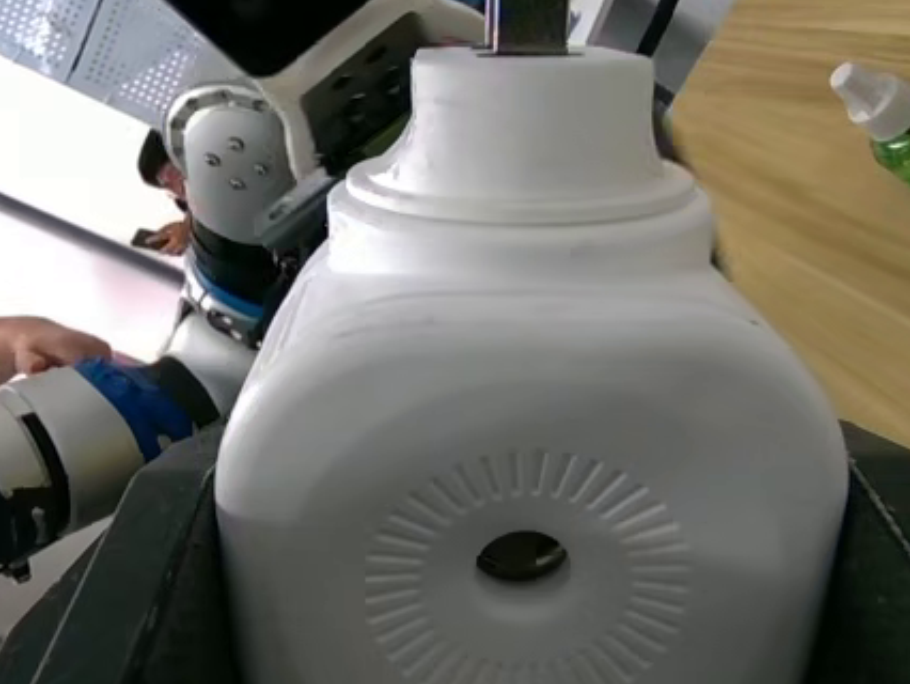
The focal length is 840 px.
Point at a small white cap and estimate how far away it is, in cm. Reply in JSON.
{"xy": [883, 103], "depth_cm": 39.1}
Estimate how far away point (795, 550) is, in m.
0.073
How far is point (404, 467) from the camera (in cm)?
6.9
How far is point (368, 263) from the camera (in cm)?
7.6
